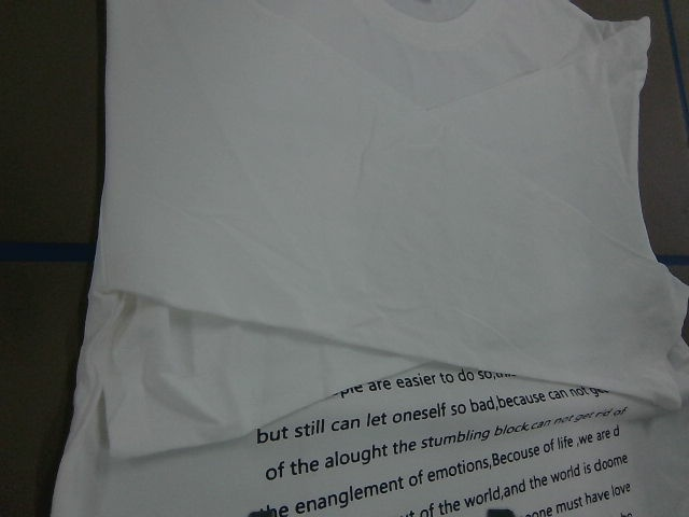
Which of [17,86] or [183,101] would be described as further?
[183,101]

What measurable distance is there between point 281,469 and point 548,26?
1.490 feet

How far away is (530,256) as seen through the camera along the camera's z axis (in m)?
0.408

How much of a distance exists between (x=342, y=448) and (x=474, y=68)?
32.1 cm

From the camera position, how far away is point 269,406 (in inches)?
11.76

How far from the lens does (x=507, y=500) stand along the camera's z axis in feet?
1.184

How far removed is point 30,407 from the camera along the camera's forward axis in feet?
0.825

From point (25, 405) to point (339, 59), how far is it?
294 mm

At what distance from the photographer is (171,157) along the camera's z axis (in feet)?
0.993

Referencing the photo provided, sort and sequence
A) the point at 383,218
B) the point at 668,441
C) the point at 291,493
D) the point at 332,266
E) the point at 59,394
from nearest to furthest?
the point at 59,394 < the point at 291,493 < the point at 332,266 < the point at 383,218 < the point at 668,441

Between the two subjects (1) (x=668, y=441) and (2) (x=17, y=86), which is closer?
(2) (x=17, y=86)

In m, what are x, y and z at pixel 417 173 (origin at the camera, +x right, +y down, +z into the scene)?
(0.054, -0.066, 0.377)

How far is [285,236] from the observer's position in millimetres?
324

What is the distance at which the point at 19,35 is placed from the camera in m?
0.279

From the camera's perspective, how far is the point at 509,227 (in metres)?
0.406

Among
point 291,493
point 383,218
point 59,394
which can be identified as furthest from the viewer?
point 383,218

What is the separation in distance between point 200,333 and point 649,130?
49.1 cm

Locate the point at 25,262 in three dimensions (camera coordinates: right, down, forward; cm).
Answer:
(-16.7, 0.0, 26.2)

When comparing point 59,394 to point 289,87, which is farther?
point 289,87

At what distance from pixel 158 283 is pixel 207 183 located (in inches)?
2.71

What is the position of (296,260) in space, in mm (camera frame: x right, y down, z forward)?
(-31, -1, 324)

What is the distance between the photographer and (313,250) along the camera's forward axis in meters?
0.330

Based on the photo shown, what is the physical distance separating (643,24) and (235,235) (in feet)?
1.437
